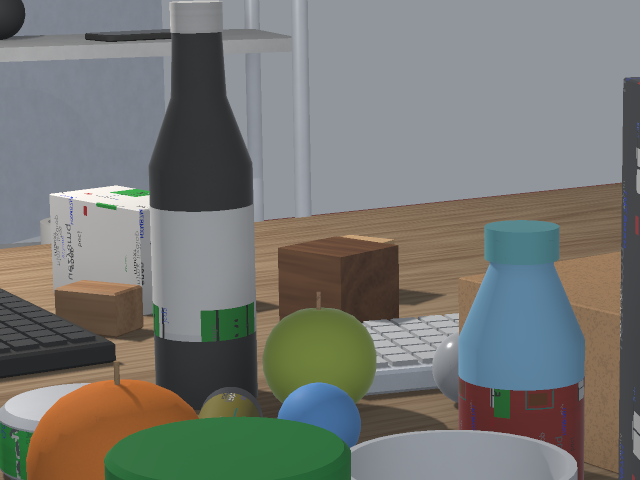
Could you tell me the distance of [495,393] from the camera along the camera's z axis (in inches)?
27.49

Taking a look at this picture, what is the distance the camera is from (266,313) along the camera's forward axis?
1269 mm

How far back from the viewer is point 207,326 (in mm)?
1006

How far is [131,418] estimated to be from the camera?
0.749 m

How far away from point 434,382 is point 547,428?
0.353m

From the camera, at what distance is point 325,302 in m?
1.178

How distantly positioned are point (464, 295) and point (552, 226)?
0.261 metres

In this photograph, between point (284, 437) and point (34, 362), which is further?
point (34, 362)

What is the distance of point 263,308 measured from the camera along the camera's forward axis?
50.64 inches

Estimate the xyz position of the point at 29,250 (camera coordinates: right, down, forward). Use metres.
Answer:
(-0.253, 0.009, 1.540)

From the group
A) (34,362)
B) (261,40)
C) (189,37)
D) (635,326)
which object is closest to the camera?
(635,326)

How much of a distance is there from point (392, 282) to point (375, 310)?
0.079ft

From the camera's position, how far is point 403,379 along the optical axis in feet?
3.425

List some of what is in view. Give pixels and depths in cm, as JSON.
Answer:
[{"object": "bottle", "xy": [523, 343], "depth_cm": 69.3}]

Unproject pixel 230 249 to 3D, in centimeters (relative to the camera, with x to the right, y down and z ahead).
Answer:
(-5.1, 0.5, 100.4)

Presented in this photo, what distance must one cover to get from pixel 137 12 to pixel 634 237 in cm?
555.7

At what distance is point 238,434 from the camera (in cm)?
54.4

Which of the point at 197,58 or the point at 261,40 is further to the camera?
the point at 261,40
